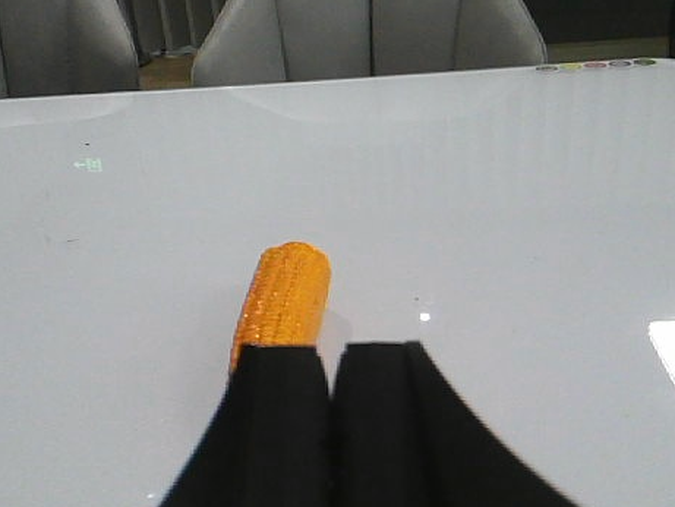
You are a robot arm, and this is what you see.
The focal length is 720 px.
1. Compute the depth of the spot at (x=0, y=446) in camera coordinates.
0.37 metres
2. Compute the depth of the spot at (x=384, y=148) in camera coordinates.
0.67 metres
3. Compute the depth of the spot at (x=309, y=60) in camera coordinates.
1.03 metres
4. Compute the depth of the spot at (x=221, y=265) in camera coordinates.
0.51 metres
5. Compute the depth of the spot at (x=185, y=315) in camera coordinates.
0.46 metres
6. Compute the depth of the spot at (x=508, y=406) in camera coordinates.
0.37 metres
